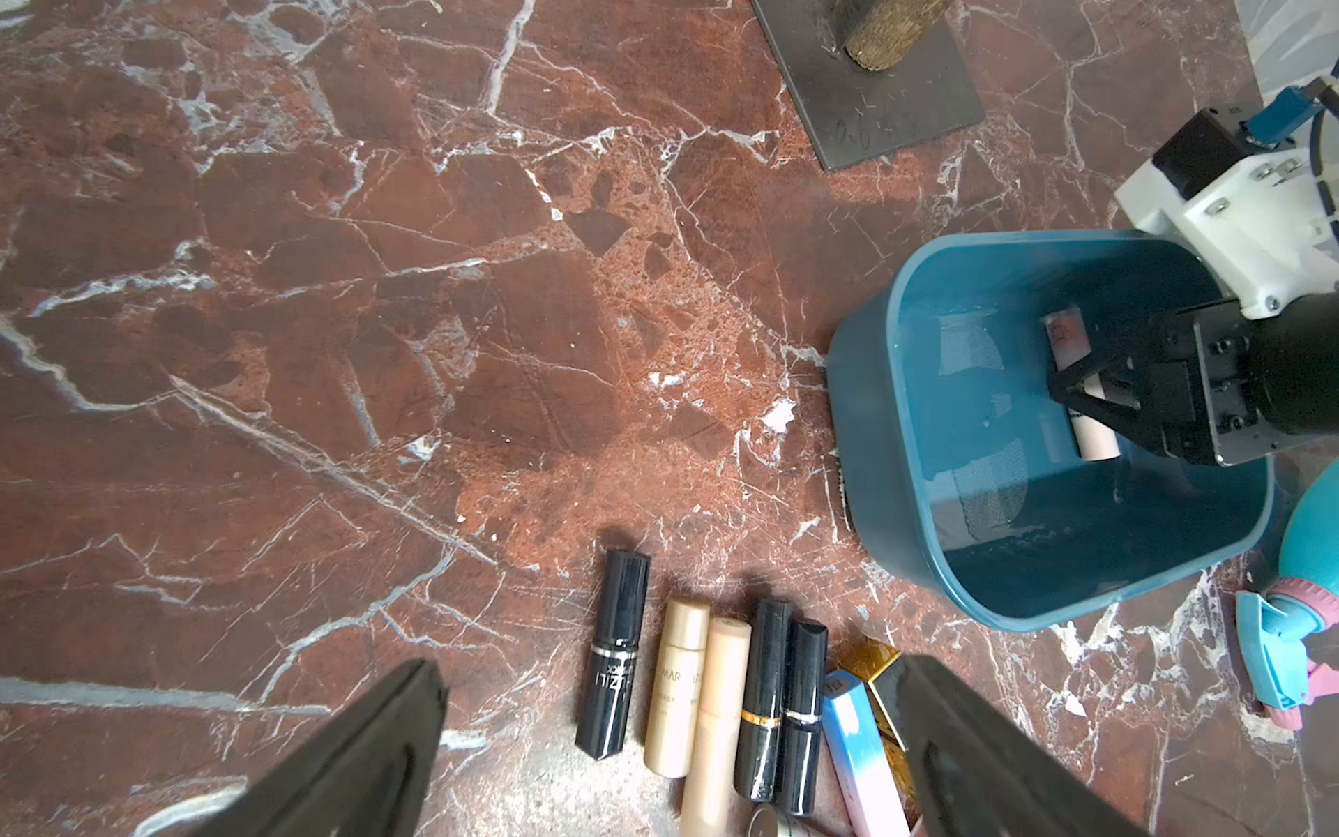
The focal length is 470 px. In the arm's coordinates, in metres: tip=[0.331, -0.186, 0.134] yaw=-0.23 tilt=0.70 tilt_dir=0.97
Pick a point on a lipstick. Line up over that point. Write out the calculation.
Lipstick: pixel (602, 727)
Spot straight below the gripper: (585, 584)
Error right in the image ≈ 0.006 m
Error up in the image ≈ -0.050 m
Image right, in the arm's axes = (cos(yaw), sin(yaw)) = (cos(-0.23), sin(-0.23)) = (0.974, -0.228)
Image up, in the arm's axes = (-sin(yaw), cos(yaw)) = (0.228, 0.974)
Move = error right * image right + error up * image up = 0.006 * (0.974, -0.228) + (-0.050) * (0.228, 0.974) = (-0.006, -0.050) m
Target = tip + move = (0.331, -0.186) + (-0.006, -0.050) = (0.325, -0.236) m
Distance to move = sqrt((-0.006)^2 + (-0.050)^2) = 0.050 m
Lined up to begin with (within 0.02 m)? 0.050 >= 0.02, so no
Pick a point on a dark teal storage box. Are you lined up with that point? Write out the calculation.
Dark teal storage box: pixel (1039, 533)
Spot straight below the gripper: (585, 584)
Error right in the image ≈ 0.270 m
Error up in the image ≈ 0.016 m
Image right, in the arm's axes = (cos(yaw), sin(yaw)) = (cos(-0.23), sin(-0.23)) = (0.974, -0.228)
Image up, in the arm's axes = (-sin(yaw), cos(yaw)) = (0.228, 0.974)
Move = error right * image right + error up * image up = 0.270 * (0.974, -0.228) + 0.016 * (0.228, 0.974) = (0.267, -0.046) m
Target = tip + move = (0.331, -0.186) + (0.267, -0.046) = (0.598, -0.232) m
Distance to move = sqrt(0.267^2 + (-0.046)^2) = 0.271 m
Lined up (within 0.02 m)? 0.271 >= 0.02, so no
